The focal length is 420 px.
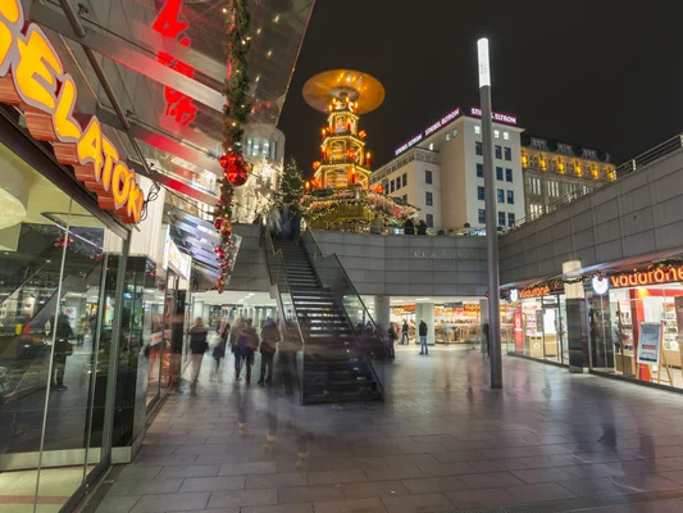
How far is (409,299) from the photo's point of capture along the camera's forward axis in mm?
24343

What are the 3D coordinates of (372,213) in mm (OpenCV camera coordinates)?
(1786, -2479, 24446)

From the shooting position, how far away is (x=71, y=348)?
5.14 meters

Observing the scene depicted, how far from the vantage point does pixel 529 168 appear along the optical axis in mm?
57654

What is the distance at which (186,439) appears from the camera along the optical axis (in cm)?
660

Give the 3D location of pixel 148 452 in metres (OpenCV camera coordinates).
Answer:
(-2.68, 2.71, 5.96)

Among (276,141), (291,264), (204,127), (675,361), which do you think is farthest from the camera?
(276,141)

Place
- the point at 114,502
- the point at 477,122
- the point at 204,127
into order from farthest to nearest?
the point at 477,122 > the point at 204,127 > the point at 114,502

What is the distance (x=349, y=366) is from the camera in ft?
34.3

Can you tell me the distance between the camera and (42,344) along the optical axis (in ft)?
15.5

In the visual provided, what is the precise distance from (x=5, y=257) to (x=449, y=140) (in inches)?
2194

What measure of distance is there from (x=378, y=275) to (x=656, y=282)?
11.6 meters

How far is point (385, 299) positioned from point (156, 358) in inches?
555

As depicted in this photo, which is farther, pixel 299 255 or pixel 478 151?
pixel 478 151

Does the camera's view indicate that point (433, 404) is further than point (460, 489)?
Yes

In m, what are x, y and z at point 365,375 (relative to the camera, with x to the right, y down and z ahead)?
(0.59, 2.86, 10.23)

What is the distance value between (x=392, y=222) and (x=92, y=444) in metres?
22.4

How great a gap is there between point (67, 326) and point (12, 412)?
3.32ft

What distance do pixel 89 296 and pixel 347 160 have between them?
94.4ft

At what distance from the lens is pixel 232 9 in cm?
457

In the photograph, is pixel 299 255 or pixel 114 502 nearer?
pixel 114 502

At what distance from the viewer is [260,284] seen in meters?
18.5

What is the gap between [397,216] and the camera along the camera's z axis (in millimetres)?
28457
